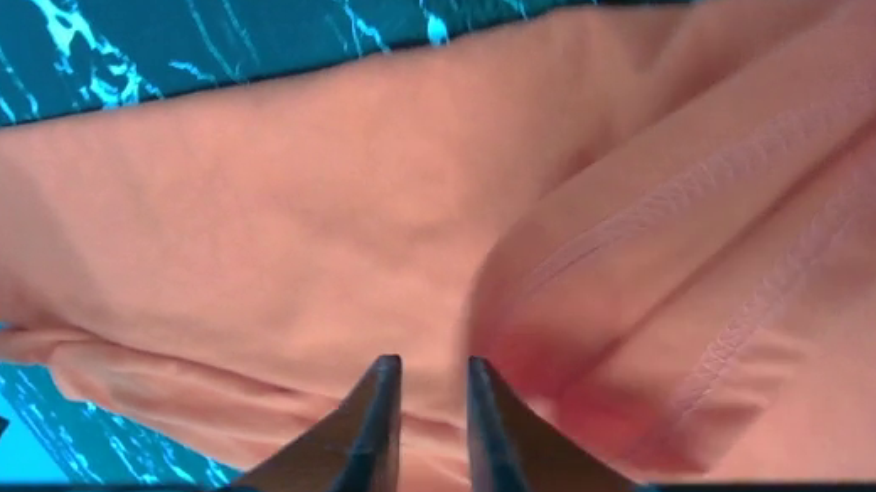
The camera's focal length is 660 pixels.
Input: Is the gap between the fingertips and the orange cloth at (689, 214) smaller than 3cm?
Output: nope
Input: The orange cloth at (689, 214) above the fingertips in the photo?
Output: yep
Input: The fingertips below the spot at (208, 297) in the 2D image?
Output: yep
